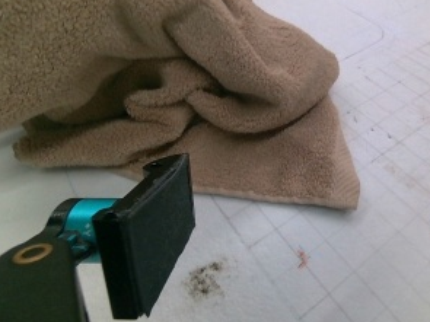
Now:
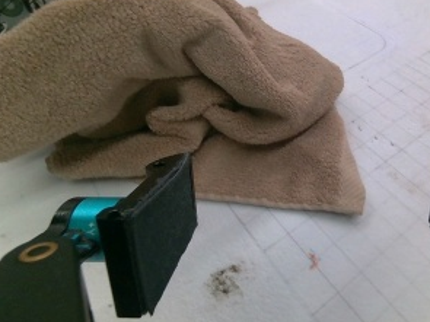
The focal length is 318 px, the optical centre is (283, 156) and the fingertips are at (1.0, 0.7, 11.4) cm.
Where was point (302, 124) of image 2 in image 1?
[293, 112]
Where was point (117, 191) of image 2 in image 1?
[92, 181]
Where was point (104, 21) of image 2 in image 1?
out of view
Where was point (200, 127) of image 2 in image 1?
[183, 113]
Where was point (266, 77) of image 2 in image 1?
[254, 59]
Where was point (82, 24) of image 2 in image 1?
out of view
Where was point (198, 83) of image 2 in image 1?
[181, 65]
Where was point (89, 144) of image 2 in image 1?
[62, 130]
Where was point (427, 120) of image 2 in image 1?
[427, 112]
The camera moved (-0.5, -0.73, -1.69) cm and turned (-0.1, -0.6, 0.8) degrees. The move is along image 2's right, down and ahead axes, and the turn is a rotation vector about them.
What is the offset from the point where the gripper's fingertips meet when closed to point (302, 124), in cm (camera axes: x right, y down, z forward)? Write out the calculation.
Same point in image 1: (293, 112)
Lens distortion: small
Without the rotation = (293, 112) rotated by (0.1, 0.6, -0.8) degrees = (296, 111)
Parallax in y = 111 - 124 = -13 px
Pixels from centre = 111 - 156 = -45 px
Depth = (focal length * move down - pixels from centre * move ahead) / parallax = (318 * (-0.73) - (-45) * (-1.69)) / (-13) = (-232.14 - 76.05) / (-13) = -308.19 / (-13) = 23.7 cm
Right of the camera = (x - centre x) * depth / focal length = (302 - 283) * 23.7 / 318 = 1.4 cm
Down from the camera = (y - centre y) * depth / focal length = (124 - 156) * 23.7 / 318 = -2.4 cm
Offset = (right, down, depth) - fingertips = (1.4, -2.4, 23.7) - (1.0, 0.7, 11.4) = (0.4, -3.1, 12.3) cm
Between the fingers? no
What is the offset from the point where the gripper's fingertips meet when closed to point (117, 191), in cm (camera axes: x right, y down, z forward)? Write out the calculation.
Same point in image 1: (92, 181)
Lens distortion: small
Without the rotation = (92, 181) rotated by (0.1, 0.6, -0.8) degrees = (97, 183)
Parallax in x = 97 - 117 = -20 px
Pixels from centre = 97 - 283 = -186 px
Depth = (focal length * move right - pixels from centre * move ahead) / parallax = (318 * (-0.5) - (-186) * (-1.69)) / (-20) = (-159 - 314.34) / (-20) = -473.34 / (-20) = 23.7 cm
Right of the camera = (x - centre x) * depth / focal length = (117 - 283) * 23.7 / 318 = -12.4 cm
Down from the camera = (y - centre y) * depth / focal length = (191 - 156) * 23.7 / 318 = 2.6 cm
Offset = (right, down, depth) - fingertips = (-12.4, 2.6, 23.7) - (1.0, 0.7, 11.4) = (-13.4, 1.9, 12.3) cm
Between the fingers? no
